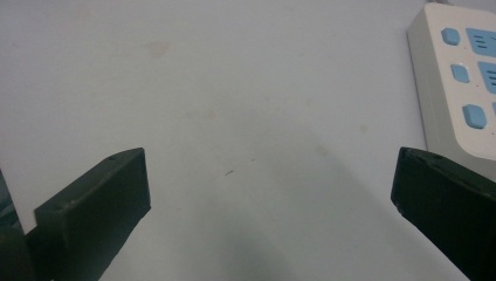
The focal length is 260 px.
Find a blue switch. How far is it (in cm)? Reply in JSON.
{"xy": [474, 114], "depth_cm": 17.4}
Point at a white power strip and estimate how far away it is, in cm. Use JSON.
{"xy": [452, 31], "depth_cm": 21.7}
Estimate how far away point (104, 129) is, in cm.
18.8
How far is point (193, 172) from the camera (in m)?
0.176
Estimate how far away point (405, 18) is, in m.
0.275
